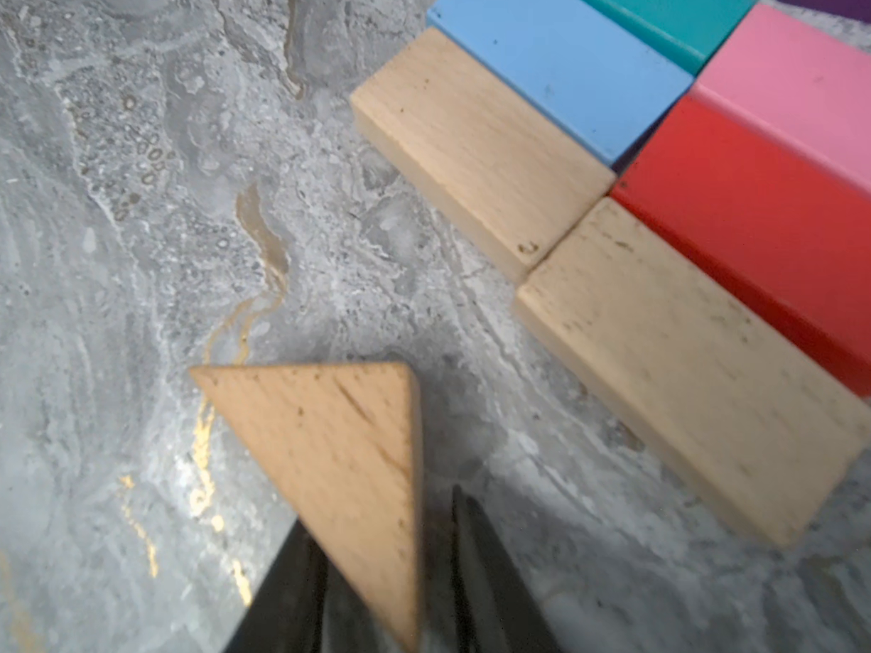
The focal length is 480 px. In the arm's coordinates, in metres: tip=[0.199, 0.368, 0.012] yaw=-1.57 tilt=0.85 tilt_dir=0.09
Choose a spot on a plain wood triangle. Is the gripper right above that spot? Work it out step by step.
Plain wood triangle: pixel (338, 467)
Where the gripper would land: (396, 529)
Error right in the image ≈ -0.009 m
Error up in the image ≈ 0.011 m
Image right, in the arm's axes = (cos(yaw), sin(yaw)) = (cos(-1.57), sin(-1.57)) = (0.001, -1.000)
Image up, in the arm's axes = (-sin(yaw), cos(yaw)) = (1.000, 0.001)
Move = error right · image right + error up · image up = -0.009 · (0.001, -1.000) + 0.011 · (1.000, 0.001) = (0.011, 0.009) m
New position = tip + move = (0.199, 0.368) + (0.011, 0.009) = (0.210, 0.377) m
Distance to move = √(0.011² + 0.009²) = 0.014 m
Lined up (within 0.02 m)? 0.014 < 0.02, so yes
